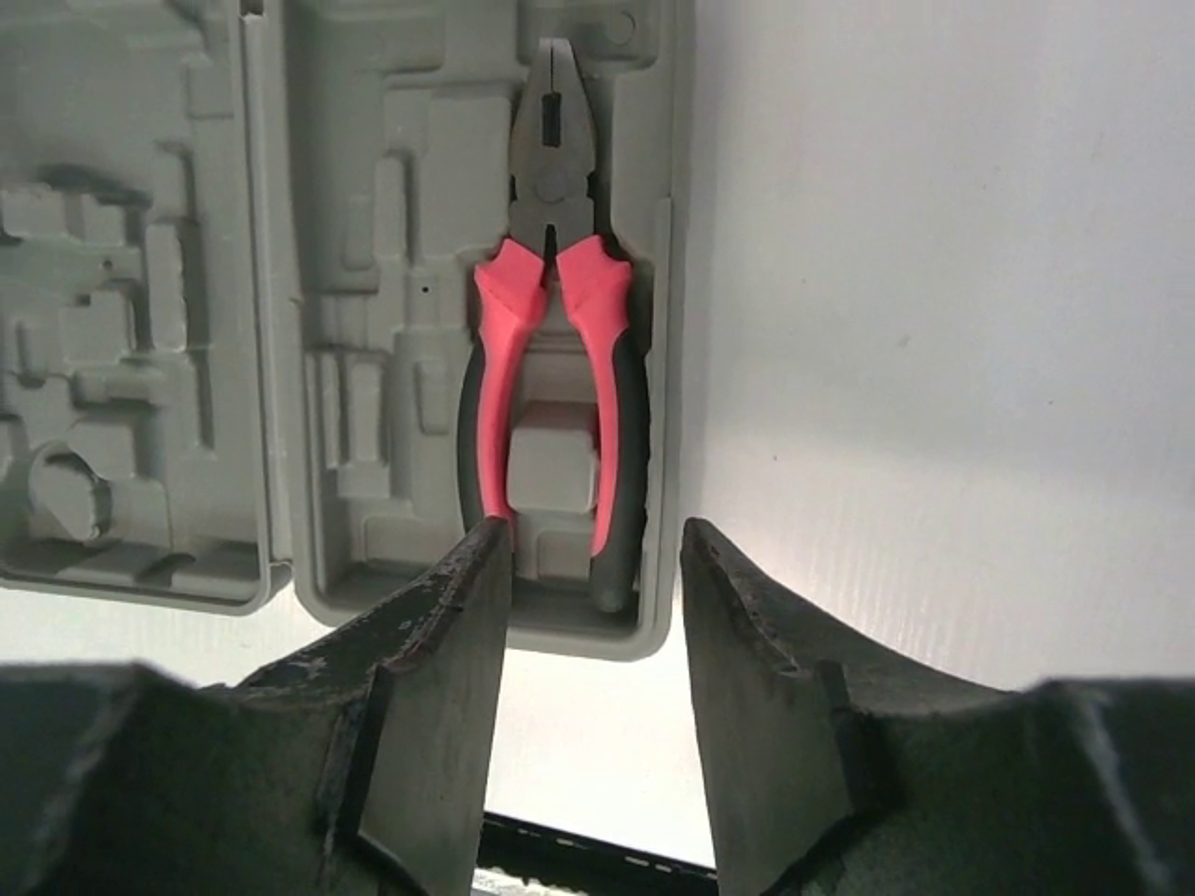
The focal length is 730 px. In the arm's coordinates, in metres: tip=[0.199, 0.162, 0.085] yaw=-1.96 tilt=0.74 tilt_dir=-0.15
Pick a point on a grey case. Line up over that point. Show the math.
Grey case: pixel (254, 195)
Spot straight below the gripper: (637, 473)
Error right in the image ≈ -0.123 m
Error up in the image ≈ 0.080 m
Image right, in the arm's axes = (cos(yaw), sin(yaw)) = (cos(-1.96), sin(-1.96)) = (-0.379, -0.925)
Image up, in the arm's axes = (-sin(yaw), cos(yaw)) = (0.925, -0.379)
Move = error right × image right + error up × image up = -0.123 × (-0.379, -0.925) + 0.080 × (0.925, -0.379) = (0.121, 0.083) m
New position = tip + move = (0.199, 0.162) + (0.121, 0.083) = (0.320, 0.245) m
Distance to move = √(0.121² + 0.083²) = 0.147 m
Already lined up (within 0.02 m)? 0.147 ≥ 0.02, so no
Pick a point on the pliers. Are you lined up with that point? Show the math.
Pliers: pixel (553, 148)
Spot straight below the gripper: (637, 473)
Error right in the image ≈ -0.025 m
Error up in the image ≈ 0.088 m
Image right, in the arm's axes = (cos(yaw), sin(yaw)) = (cos(-1.96), sin(-1.96)) = (-0.379, -0.925)
Image up, in the arm's axes = (-sin(yaw), cos(yaw)) = (0.925, -0.379)
Move = error right × image right + error up × image up = -0.025 × (-0.379, -0.925) + 0.088 × (0.925, -0.379) = (0.091, -0.010) m
New position = tip + move = (0.199, 0.162) + (0.091, -0.010) = (0.290, 0.152) m
Distance to move = √(0.091² + (-0.010)²) = 0.092 m
Lined up (within 0.02 m)? 0.092 ≥ 0.02, so no
